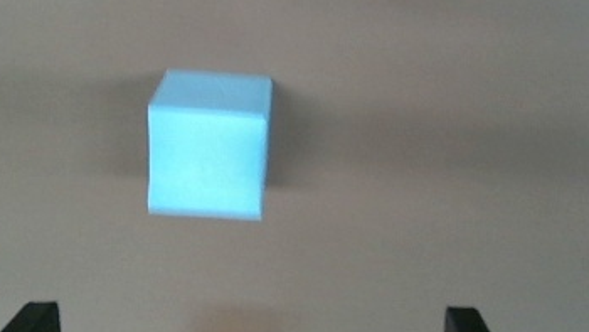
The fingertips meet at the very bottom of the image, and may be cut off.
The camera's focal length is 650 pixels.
> Shift needed to aim at the blue block @ 209,118, excluding any forward motion?
Left: 3.5cm and up: 2.2cm
> How far does the arm still need to advance before the fingertips are even with the blue block @ 209,118?
~17.2cm
